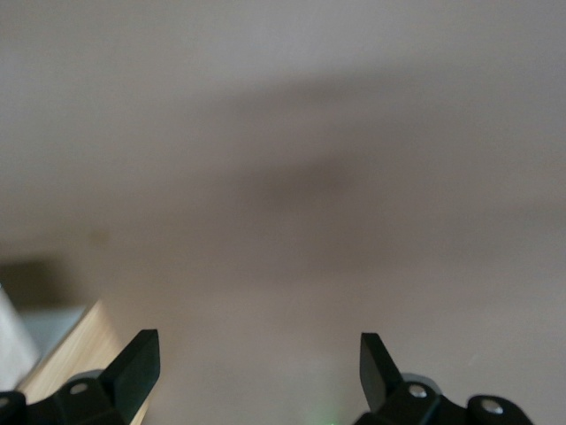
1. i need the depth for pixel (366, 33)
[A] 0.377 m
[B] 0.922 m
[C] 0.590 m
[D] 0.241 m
[A] 0.377 m
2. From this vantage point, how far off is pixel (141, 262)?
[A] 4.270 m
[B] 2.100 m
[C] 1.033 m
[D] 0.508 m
[D] 0.508 m
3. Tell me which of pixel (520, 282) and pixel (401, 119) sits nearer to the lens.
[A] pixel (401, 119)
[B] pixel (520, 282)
[A] pixel (401, 119)
